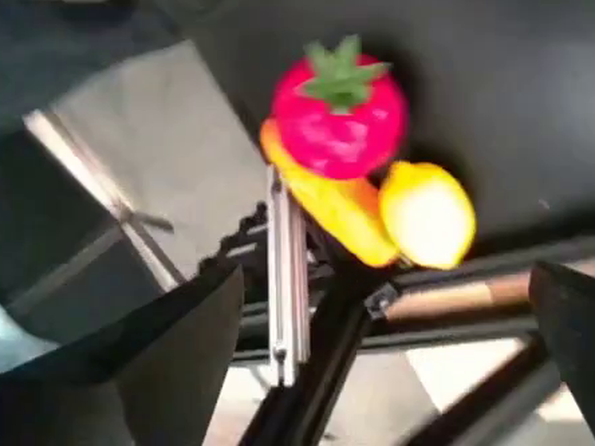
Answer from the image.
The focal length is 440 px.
With the camera looking straight north, which compass direction, west or east, leads from the yellow lemon toward the orange carrot?
=> west
If you scanned the image starting at its left edge, which would you reach last, the yellow lemon or the orange carrot?
=> the yellow lemon
